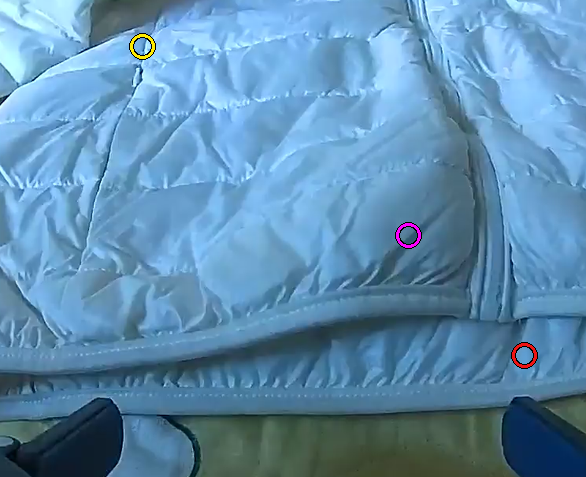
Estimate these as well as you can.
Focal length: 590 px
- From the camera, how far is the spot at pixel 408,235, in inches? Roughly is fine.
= 8
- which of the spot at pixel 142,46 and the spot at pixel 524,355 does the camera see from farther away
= spot at pixel 142,46
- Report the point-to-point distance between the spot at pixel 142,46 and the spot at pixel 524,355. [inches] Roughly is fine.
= 12
